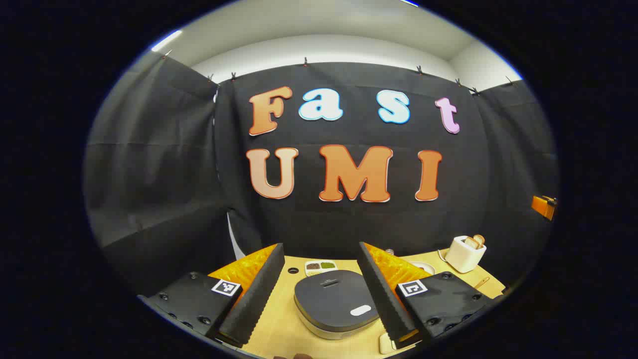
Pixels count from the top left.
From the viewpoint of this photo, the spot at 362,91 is 28.3 inches away.
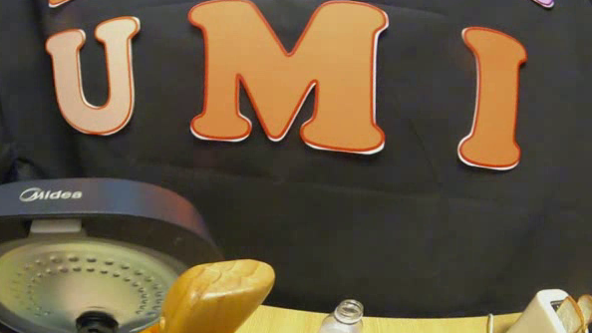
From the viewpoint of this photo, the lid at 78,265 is 6.2 inches away.
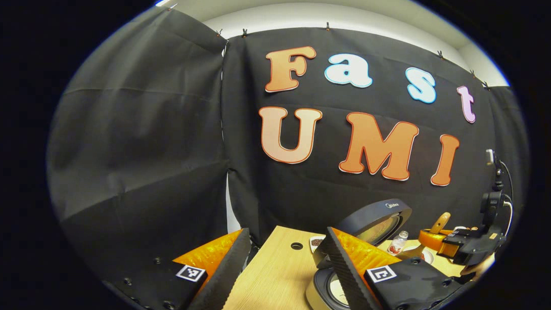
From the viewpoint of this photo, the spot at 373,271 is 2.1 inches away.
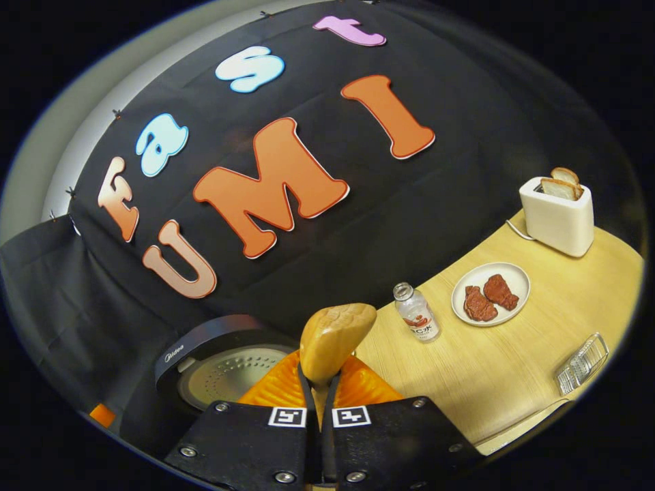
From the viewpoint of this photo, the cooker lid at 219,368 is 7.2 inches away.
